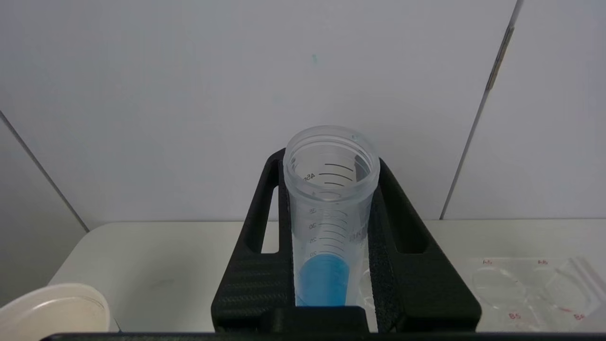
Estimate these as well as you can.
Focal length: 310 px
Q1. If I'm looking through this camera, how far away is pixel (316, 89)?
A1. 24.3 centimeters

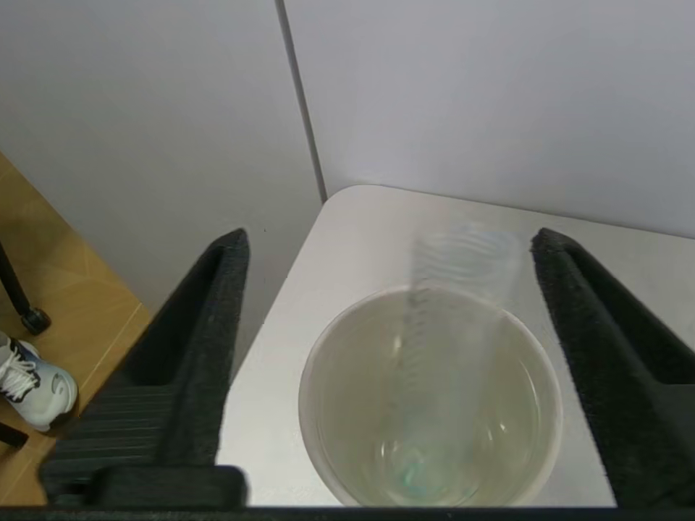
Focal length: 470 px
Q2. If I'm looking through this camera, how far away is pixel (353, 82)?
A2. 27.3 centimeters

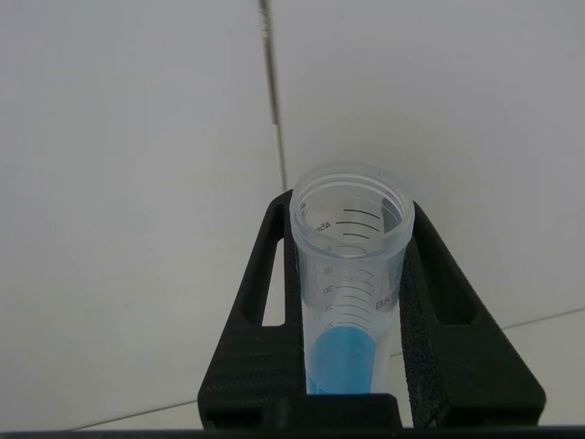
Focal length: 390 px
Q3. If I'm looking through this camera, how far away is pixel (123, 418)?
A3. 43.5 centimeters

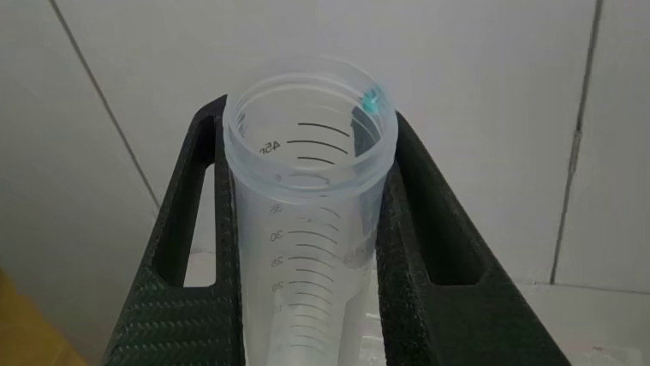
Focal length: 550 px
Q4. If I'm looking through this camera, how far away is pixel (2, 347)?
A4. 157.5 centimeters

